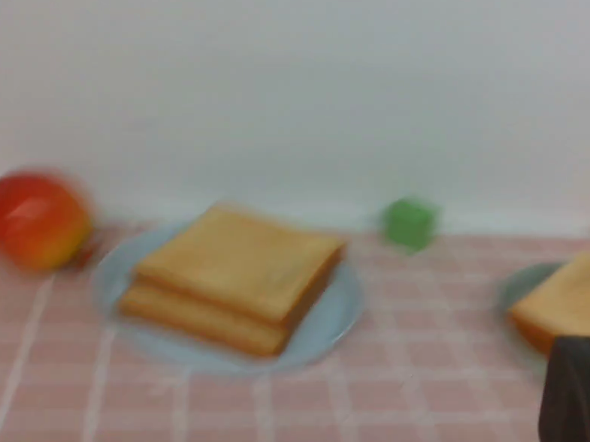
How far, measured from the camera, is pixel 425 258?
21.19 inches

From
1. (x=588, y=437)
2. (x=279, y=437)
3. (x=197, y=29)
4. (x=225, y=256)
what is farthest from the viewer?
(x=197, y=29)

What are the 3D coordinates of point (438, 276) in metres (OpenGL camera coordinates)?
(0.110, -0.043, -0.515)

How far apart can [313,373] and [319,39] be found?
267mm

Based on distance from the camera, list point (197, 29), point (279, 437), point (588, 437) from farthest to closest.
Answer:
point (197, 29) > point (279, 437) > point (588, 437)

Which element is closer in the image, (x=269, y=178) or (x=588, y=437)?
(x=588, y=437)

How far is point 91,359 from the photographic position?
38.4 centimetres

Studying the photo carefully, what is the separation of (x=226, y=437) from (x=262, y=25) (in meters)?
0.312

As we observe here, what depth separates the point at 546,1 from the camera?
52.8 cm

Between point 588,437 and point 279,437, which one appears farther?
point 279,437

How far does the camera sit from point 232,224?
0.470m

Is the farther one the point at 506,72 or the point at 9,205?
the point at 506,72

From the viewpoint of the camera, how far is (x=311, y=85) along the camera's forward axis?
1.797 feet

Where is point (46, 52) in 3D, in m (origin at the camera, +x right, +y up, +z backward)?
(-0.184, 0.125, -0.515)

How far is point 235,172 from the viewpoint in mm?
582

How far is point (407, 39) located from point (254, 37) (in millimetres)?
121

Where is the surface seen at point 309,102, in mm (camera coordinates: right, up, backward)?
(12, 97, -555)

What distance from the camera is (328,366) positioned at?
1.329ft

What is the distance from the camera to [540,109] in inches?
22.68

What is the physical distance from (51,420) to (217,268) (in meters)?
0.128

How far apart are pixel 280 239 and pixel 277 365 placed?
0.309ft

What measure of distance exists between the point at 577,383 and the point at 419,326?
1.188 feet

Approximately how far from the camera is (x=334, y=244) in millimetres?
462
